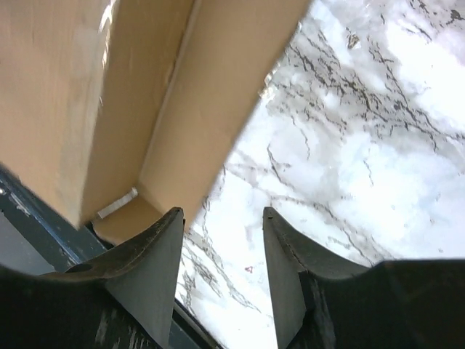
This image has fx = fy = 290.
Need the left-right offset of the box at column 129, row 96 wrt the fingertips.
Left by 58 millimeters
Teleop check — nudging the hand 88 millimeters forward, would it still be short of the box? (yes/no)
No
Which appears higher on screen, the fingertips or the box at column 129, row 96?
The box at column 129, row 96
